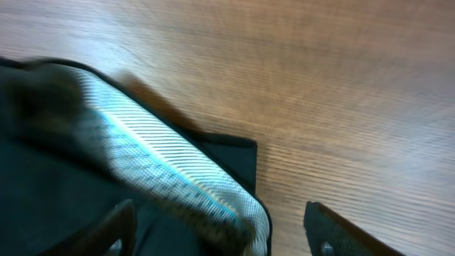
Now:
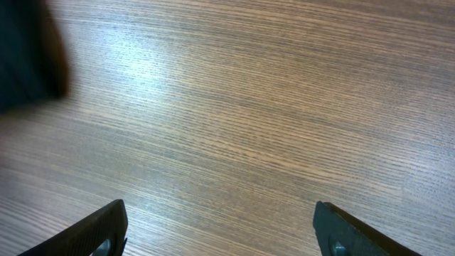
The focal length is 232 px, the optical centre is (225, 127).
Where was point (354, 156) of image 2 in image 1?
[360, 194]
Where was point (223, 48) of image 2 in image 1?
[180, 50]
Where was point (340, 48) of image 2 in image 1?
[340, 49]
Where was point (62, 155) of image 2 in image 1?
out of view
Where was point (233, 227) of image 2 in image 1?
out of view
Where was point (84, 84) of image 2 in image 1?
out of view
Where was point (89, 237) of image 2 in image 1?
on the gripper
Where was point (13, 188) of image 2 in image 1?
out of view
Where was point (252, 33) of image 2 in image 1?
[219, 29]
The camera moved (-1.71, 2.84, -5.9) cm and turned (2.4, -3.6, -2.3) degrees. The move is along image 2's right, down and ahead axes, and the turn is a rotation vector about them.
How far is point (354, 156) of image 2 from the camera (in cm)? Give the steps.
In image 1: (360, 194)
Lens distortion: small
Without the rotation = (360, 194) rotated by (-2.4, 3.6, 2.3) degrees = (379, 214)
Shift in y = 214 - 156 = 58 px
Pixels from centre = 214 - 127 = 87 px
Depth = (focal length * move down - pixels from centre * move ahead) / shift = (232 * 2.84 - 87 * (-5.9)) / 58 = (658.88 - (-513.3)) / 58 = 1172.18 / 58 = 20.2 cm
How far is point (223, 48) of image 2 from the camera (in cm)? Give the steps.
In image 1: (180, 50)
Lens distortion: small
Without the rotation = (180, 50) rotated by (-2.4, 3.6, 2.3) degrees = (198, 60)
Shift in x = 198 - 223 = -25 px
Pixels from centre = 198 - 225 = -27 px
Depth = (focal length * move right - pixels from centre * move ahead) / shift = (232 * (-1.71) - (-27) * (-5.9)) / (-25) = (-396.72 - 159.3) / (-25) = -556.02 / (-25) = 22.2 cm
